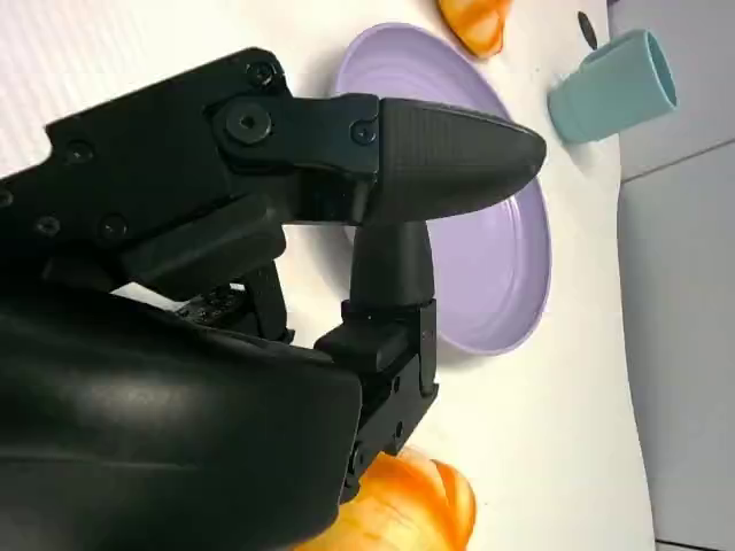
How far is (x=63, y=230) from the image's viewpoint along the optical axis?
0.217 feet

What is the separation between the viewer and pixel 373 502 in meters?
0.157

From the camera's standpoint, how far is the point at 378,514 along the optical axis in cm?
15.5

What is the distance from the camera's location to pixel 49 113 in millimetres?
170
